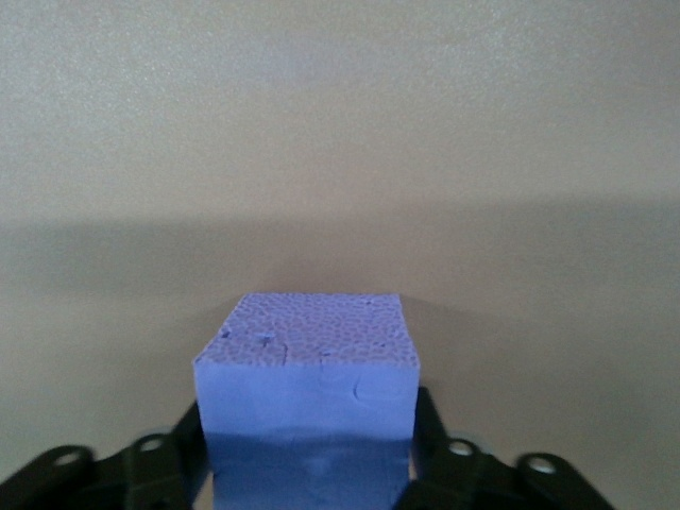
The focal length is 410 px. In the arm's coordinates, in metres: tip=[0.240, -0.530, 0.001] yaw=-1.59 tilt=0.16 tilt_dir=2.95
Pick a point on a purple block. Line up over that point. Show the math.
Purple block: pixel (308, 376)
Going straight down, the gripper lands at: (317, 415)
Error right in the picture ≈ 0.003 m
Error up in the picture ≈ 0.044 m
Picture right, in the arm's axes = (cos(yaw), sin(yaw)) = (cos(-1.59), sin(-1.59)) = (-0.019, -1.000)
Picture up, in the arm's axes = (-sin(yaw), cos(yaw)) = (1.000, -0.019)
Move = error right * picture right + error up * picture up = 0.003 * (-0.019, -1.000) + 0.044 * (1.000, -0.019) = (0.044, -0.004) m
New position = tip + move = (0.240, -0.530) + (0.044, -0.004) = (0.284, -0.534) m
Length of the move = sqrt(0.044^2 + (-0.004)^2) = 0.044 m
Already lined up (within 0.02 m)? 0.044 >= 0.02, so no
